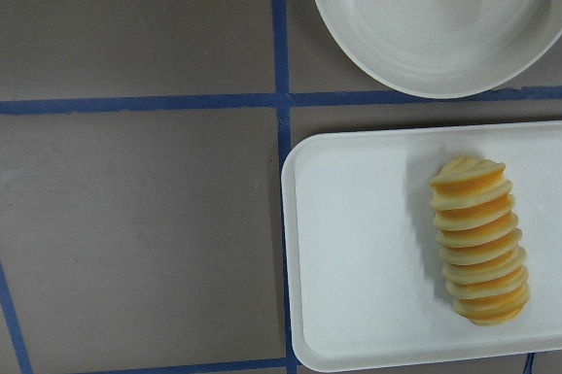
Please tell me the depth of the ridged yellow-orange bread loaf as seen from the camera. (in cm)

34.8 centimetres from the camera.

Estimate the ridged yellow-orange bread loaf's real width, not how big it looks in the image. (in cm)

About 6.3 centimetres across.

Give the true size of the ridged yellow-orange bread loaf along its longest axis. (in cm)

It comes to about 14.8 centimetres.

